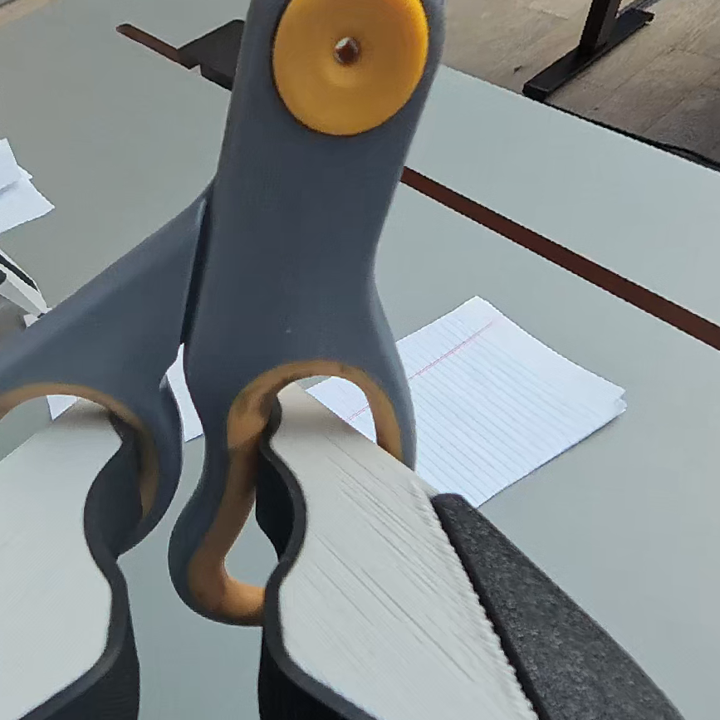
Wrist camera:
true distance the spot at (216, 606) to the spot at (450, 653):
59 millimeters
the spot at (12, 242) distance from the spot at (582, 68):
2046 millimeters
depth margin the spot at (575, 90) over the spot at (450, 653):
2171 millimeters
